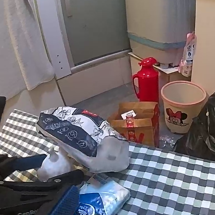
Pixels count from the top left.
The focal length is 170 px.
Prompt: How far does the point at <62, 154> lie from the point of view of this shot? Give it in cm. Reply in plain English.
Response: Seen from the camera, the point at <62, 154> lies at a depth of 19.7 cm.

Prompt: Is the separation between the point at <34, 119> and the camera under 60 cm?
Response: yes

Prompt: What's the depth of the point at <119, 167> in this frame? Give it in cm. Reply in plain English.
Response: The range from the camera to the point at <119, 167> is 20.4 cm.

Prompt: how far away is the point at <145, 17> from the camera in this shot
Give it in cm. Reply in plain English.
Response: The point at <145, 17> appears at a camera distance of 91.7 cm.

